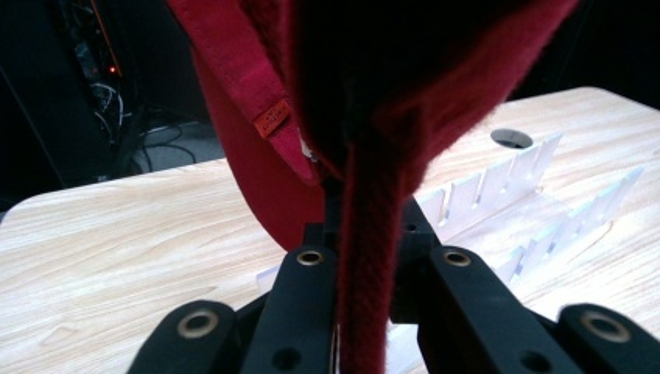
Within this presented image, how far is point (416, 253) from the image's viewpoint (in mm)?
80

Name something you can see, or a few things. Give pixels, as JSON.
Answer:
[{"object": "small woven label", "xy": [273, 119]}]

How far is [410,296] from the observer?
0.080 m

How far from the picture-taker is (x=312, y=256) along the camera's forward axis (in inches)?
3.05
